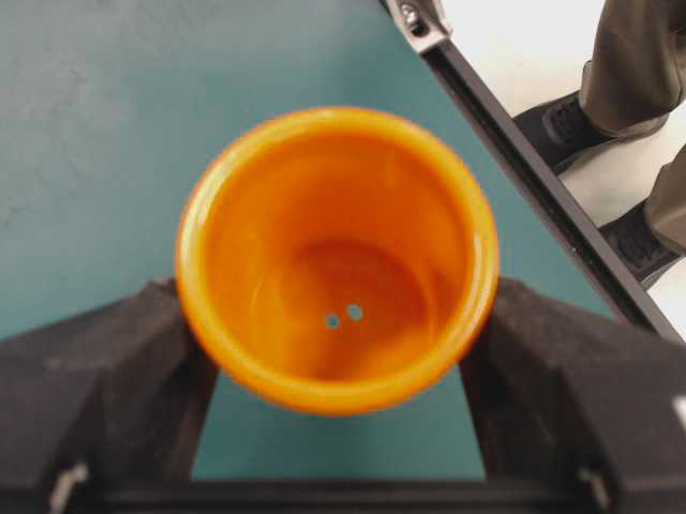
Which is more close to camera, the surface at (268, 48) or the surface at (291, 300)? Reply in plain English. The surface at (291, 300) is the nearer one.
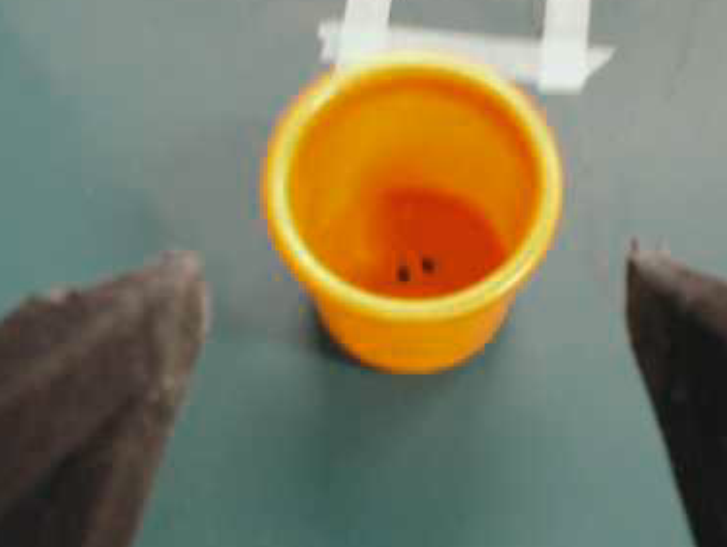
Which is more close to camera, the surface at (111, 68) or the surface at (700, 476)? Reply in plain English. The surface at (700, 476) is the nearer one.
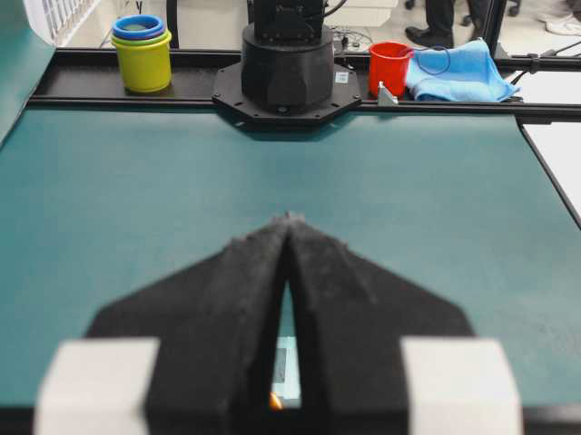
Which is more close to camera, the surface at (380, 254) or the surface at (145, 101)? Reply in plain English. The surface at (380, 254) is the nearer one.
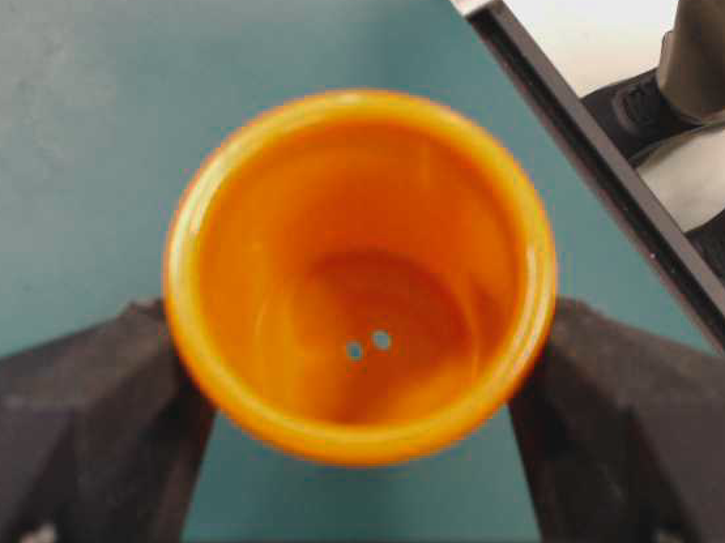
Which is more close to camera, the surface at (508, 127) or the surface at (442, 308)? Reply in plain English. The surface at (442, 308) is the nearer one.
